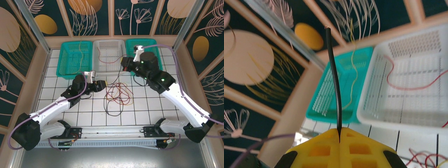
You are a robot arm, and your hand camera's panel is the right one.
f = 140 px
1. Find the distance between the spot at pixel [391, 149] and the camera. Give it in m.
approx. 0.063 m
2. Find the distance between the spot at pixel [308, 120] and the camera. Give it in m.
approx. 0.743 m
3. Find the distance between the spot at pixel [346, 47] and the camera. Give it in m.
approx. 0.744 m
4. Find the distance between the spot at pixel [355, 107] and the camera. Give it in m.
approx. 0.461 m
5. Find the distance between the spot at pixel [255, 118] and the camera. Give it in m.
approx. 0.661 m
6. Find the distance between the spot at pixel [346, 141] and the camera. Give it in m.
approx. 0.072 m
